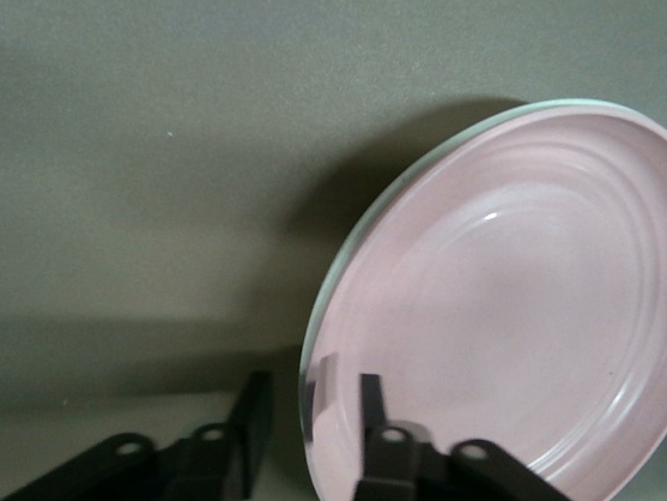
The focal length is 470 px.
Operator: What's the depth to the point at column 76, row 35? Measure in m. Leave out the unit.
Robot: 0.127
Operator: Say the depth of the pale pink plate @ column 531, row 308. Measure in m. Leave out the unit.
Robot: 0.182
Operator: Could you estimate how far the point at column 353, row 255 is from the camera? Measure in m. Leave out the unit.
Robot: 0.147
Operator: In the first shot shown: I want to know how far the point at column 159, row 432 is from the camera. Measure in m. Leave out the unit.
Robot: 0.170
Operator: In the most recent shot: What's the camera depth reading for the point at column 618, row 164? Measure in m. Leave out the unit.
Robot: 0.169
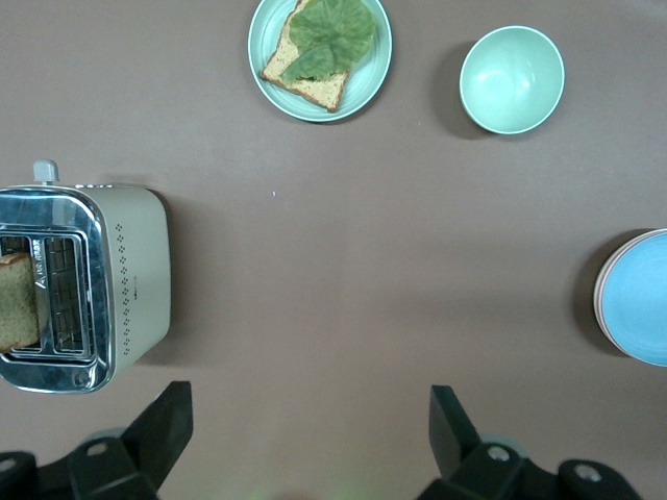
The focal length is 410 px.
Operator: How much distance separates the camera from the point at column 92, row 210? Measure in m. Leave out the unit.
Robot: 0.451
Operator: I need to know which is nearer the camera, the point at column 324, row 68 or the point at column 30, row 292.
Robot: point at column 30, row 292
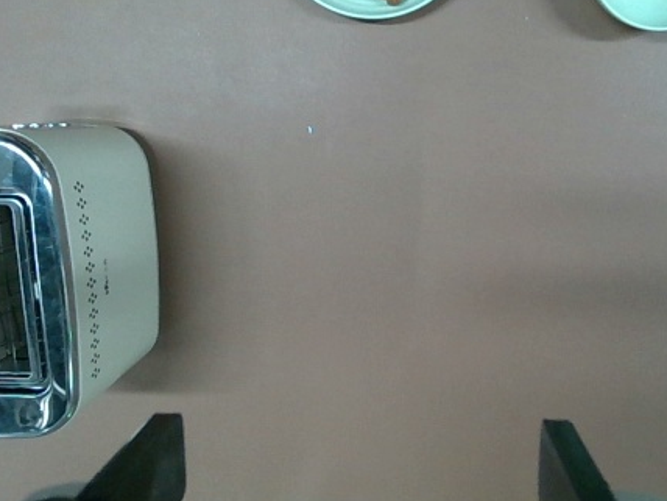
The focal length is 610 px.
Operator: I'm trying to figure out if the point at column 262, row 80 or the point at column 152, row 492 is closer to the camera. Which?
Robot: point at column 152, row 492
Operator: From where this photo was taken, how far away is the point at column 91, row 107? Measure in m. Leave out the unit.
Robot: 0.639
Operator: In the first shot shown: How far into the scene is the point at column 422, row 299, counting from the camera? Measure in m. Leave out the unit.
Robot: 0.165
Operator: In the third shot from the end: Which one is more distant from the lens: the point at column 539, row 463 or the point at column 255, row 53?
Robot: point at column 539, row 463
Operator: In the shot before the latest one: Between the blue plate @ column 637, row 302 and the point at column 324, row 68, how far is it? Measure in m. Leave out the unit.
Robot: 0.562
